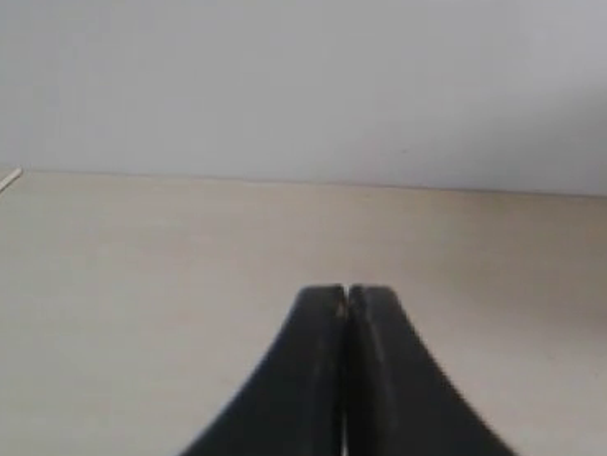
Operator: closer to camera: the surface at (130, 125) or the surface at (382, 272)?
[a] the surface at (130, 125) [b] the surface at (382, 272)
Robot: [b]
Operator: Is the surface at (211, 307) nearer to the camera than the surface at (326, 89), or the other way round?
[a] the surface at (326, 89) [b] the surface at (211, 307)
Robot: [b]
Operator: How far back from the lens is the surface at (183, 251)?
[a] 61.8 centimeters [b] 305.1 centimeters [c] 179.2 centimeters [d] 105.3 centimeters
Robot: [a]
